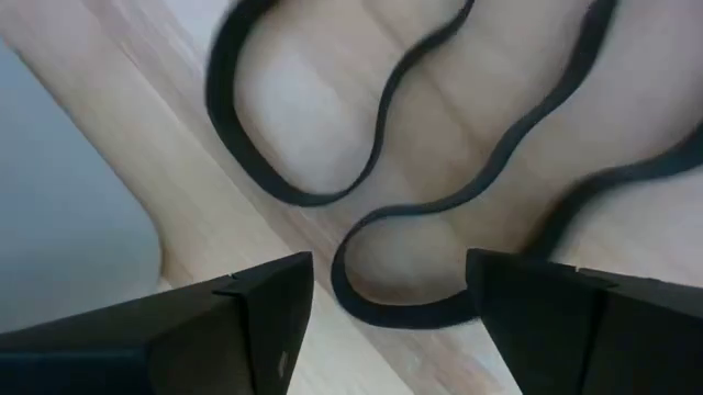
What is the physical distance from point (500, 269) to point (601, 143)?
4.7cm

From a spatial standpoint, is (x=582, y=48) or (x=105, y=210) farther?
(x=105, y=210)

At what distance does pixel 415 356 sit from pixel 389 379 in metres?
0.013

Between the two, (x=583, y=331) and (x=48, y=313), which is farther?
(x=48, y=313)

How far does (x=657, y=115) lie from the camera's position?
9.3cm

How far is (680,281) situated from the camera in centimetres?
9.8

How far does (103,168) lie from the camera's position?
0.409ft

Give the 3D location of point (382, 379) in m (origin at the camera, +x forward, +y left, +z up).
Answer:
(0.119, -0.010, -0.060)

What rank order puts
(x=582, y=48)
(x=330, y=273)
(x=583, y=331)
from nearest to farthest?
(x=583, y=331)
(x=582, y=48)
(x=330, y=273)

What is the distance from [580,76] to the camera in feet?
0.307

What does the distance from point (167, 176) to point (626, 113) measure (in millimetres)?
141

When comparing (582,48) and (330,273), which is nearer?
(582,48)

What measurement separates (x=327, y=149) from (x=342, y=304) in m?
0.050

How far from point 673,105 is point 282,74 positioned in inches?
4.25

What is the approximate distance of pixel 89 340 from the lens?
39 mm

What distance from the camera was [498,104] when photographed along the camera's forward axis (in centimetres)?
10.0

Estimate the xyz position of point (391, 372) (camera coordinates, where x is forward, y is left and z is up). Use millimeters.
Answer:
(118, -12, -57)

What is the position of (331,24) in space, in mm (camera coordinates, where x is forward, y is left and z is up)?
(105, 7, 52)

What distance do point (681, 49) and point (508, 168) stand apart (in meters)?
0.050

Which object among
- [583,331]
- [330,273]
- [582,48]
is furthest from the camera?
[330,273]

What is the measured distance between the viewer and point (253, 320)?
62mm

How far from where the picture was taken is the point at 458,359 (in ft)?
0.370

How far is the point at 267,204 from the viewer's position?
0.117 m
